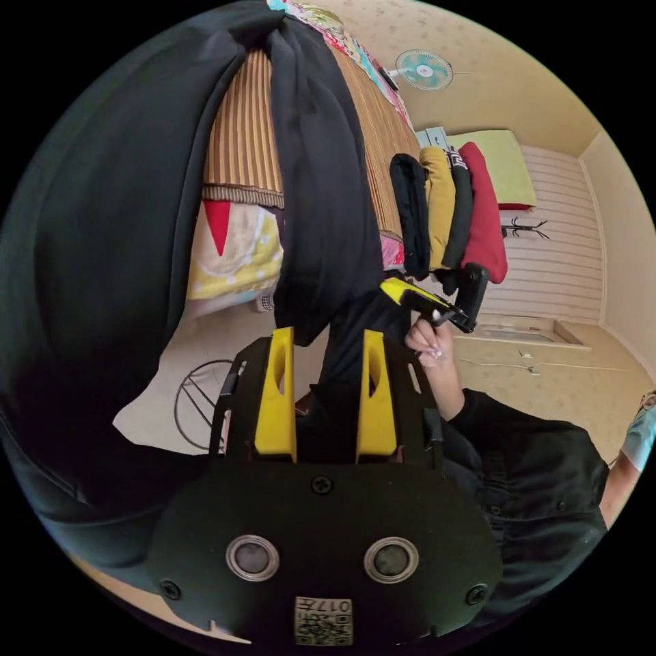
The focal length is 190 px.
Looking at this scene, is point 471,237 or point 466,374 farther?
point 466,374

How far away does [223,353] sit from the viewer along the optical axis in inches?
31.30

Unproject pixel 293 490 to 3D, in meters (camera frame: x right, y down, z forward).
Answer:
(-0.011, 0.044, 0.044)

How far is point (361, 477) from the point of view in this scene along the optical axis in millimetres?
47

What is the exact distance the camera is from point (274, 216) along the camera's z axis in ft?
0.545

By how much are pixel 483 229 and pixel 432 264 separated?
0.627ft

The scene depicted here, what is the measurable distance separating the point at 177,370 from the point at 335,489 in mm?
864

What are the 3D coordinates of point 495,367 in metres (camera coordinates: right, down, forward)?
(1.254, 0.249, 1.147)

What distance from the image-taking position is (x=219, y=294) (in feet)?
0.536

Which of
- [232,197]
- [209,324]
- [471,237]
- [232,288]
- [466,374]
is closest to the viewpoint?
[232,197]

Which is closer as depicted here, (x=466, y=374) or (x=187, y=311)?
(x=187, y=311)

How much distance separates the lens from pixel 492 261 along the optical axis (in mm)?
450

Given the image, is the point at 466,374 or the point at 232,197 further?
the point at 466,374

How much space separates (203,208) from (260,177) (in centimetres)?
6.7

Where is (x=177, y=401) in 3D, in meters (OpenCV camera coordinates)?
(-0.641, 0.277, 0.621)

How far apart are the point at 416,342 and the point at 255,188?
273mm

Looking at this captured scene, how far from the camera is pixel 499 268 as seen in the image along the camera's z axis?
474 mm

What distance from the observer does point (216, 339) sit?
2.520 ft

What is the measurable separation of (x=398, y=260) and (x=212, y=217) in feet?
1.665

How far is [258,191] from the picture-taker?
142mm

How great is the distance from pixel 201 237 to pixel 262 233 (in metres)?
0.060

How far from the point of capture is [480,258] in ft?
1.448

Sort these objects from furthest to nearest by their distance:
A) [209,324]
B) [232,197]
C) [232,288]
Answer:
[209,324] > [232,288] > [232,197]
